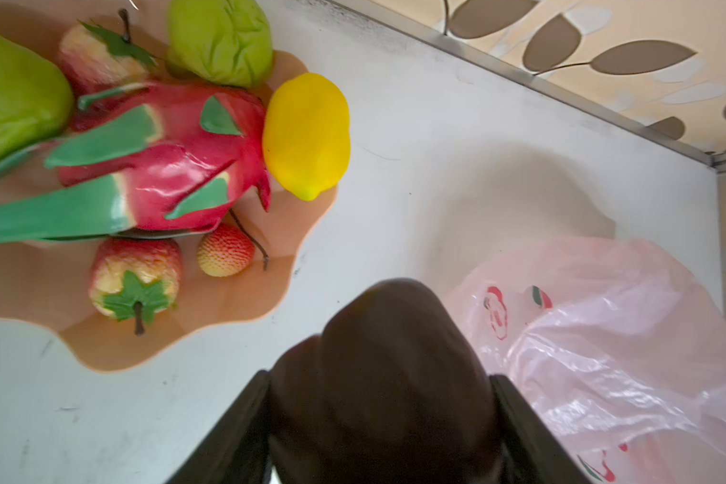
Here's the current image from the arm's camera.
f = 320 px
Between saying the plastic bag @ (587, 316) is on the photo's right and saying it is on the photo's left, which is the mistake, the second or the first?
The second.
Is a right pan the correct fix for the plastic bag @ (587, 316) being off-centre?
Yes.
